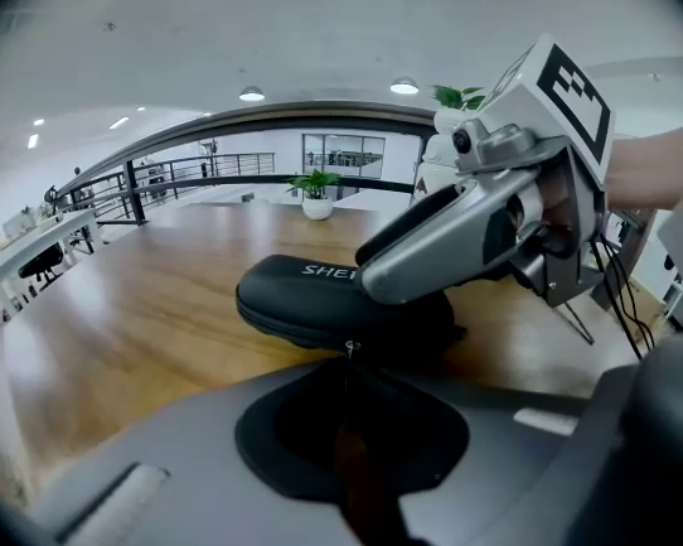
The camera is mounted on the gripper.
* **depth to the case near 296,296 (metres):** 0.11
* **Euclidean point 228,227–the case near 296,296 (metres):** 0.30
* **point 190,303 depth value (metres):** 0.16
